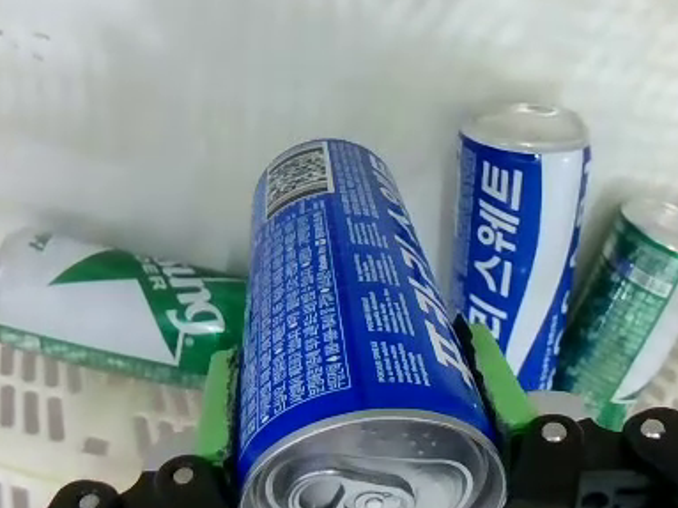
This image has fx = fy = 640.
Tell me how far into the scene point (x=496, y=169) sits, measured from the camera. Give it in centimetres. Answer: 22.5 centimetres.
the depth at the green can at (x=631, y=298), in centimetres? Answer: 25.9 centimetres.
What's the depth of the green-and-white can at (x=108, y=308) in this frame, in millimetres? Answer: 245 millimetres.
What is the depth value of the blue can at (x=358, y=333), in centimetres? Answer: 12.5 centimetres.
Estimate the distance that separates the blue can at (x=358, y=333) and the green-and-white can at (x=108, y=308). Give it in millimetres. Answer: 154 millimetres.
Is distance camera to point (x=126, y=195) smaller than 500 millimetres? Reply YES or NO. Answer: YES.
